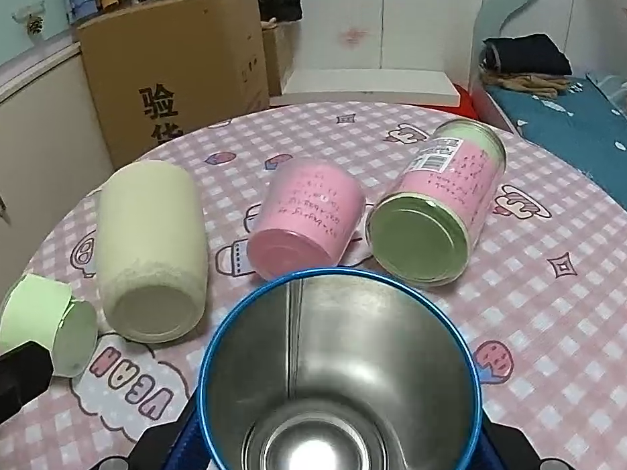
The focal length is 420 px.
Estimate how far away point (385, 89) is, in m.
1.349
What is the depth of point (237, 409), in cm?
11.6
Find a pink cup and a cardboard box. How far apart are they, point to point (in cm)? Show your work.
Pink cup: pixel (313, 205), depth ≈ 24.6 cm
Cardboard box: pixel (279, 39), depth ≈ 126.8 cm
Difference across the image ≈ 82.7 cm
Depth difference = 126.8 - 24.6 = 102.2 cm
Total distance = √(difference across the image² + depth difference²) = √(82.7² + 102.2²) = 131.5 cm
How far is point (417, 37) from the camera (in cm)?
143.7
